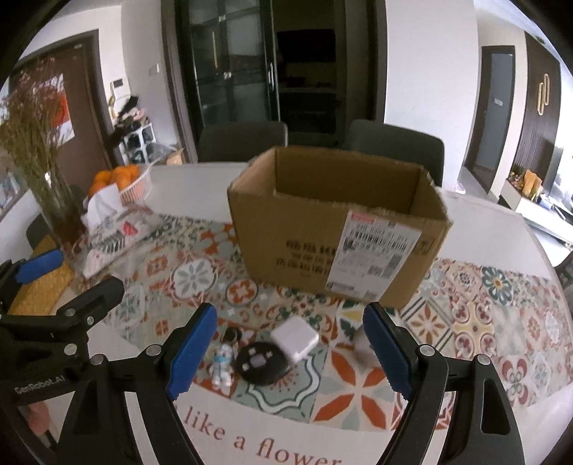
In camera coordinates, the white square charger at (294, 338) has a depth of 9.1 in.
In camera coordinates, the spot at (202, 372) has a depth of 8.9 in.
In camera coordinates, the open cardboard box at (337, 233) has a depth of 8.3 in.
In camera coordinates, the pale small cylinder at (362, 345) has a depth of 8.7 in.
